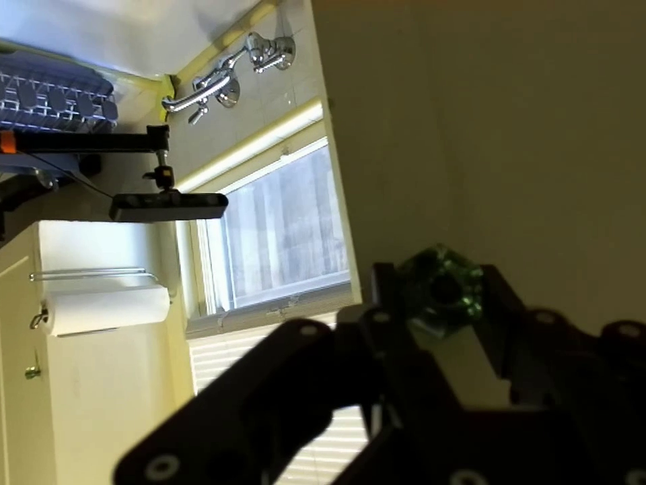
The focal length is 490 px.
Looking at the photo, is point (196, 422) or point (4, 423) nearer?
point (196, 422)

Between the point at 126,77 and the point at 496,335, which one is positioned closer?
the point at 496,335

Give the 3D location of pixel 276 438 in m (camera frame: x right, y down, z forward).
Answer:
(-0.010, 0.041, 0.105)

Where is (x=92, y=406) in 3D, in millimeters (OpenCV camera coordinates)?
(-538, 384, 1181)

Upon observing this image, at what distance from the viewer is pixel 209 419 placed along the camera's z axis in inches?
3.58

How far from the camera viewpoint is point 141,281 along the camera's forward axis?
1364mm

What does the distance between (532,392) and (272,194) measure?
103.7 centimetres

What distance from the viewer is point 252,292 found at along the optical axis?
116.7 cm

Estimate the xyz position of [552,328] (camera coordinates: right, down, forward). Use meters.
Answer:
(0.057, 0.021, 0.120)

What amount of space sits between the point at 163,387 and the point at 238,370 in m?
1.326

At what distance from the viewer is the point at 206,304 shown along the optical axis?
1.277 metres

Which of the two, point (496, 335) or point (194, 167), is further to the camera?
point (194, 167)

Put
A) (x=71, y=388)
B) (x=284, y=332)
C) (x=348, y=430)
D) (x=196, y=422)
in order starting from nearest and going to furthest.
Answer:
1. (x=196, y=422)
2. (x=284, y=332)
3. (x=348, y=430)
4. (x=71, y=388)

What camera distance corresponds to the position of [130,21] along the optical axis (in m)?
1.184

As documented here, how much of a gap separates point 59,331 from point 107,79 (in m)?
0.628

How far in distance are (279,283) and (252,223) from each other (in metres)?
0.168

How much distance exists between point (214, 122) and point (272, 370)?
1103mm

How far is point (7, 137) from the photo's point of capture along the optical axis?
26.10 inches

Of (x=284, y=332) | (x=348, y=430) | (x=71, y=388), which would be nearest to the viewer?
(x=284, y=332)

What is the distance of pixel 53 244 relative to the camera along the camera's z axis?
1222 mm

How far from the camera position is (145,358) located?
4.290 feet

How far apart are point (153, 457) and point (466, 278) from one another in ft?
0.348

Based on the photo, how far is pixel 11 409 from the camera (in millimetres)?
1253
